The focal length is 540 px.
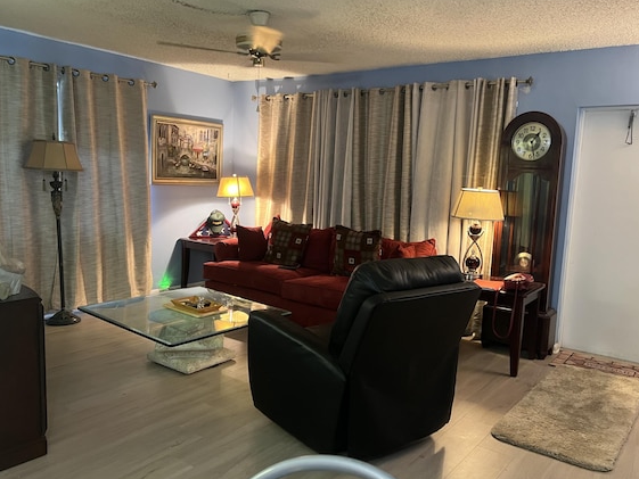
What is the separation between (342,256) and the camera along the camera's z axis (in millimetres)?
4686

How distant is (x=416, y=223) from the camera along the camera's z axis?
16.0 feet

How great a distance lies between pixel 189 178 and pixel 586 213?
3890 mm

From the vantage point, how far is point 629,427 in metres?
2.94

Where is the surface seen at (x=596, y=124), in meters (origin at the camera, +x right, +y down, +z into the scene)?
(2.14, -0.89, 4.08)

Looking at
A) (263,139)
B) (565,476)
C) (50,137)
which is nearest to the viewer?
(565,476)

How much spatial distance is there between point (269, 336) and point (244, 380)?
92cm

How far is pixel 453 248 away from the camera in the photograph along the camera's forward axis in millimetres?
4666

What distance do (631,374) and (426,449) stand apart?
2.03 metres

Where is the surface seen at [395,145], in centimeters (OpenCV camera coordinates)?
(71, -87, 494)

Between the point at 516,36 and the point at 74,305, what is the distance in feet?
13.9

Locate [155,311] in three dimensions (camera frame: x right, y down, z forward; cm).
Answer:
(-110, 48, 365)

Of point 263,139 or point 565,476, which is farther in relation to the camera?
point 263,139

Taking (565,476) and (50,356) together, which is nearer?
(565,476)

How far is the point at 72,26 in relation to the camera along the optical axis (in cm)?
410

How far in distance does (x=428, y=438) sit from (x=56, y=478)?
1.77m

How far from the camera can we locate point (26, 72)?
4402 millimetres

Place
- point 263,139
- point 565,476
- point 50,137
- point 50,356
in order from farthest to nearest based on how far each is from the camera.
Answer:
1. point 263,139
2. point 50,137
3. point 50,356
4. point 565,476

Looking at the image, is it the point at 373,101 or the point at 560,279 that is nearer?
the point at 560,279

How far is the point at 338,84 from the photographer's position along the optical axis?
5.44 meters

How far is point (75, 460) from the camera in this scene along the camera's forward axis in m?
2.50

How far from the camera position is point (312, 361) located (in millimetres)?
2472

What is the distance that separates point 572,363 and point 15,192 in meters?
4.58
